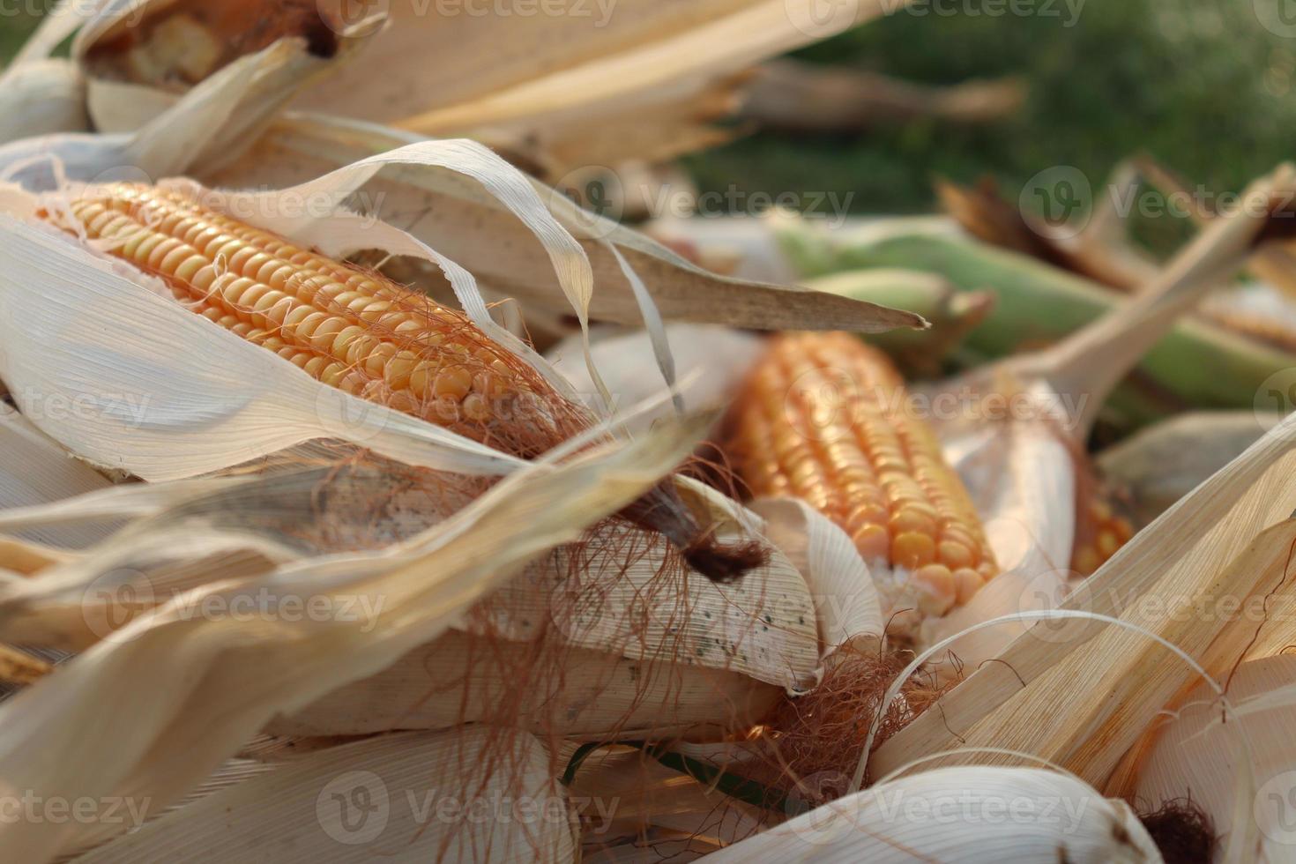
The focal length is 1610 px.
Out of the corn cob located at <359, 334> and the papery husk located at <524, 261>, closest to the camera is the corn cob.
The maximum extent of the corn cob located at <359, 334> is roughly 6.8 in.
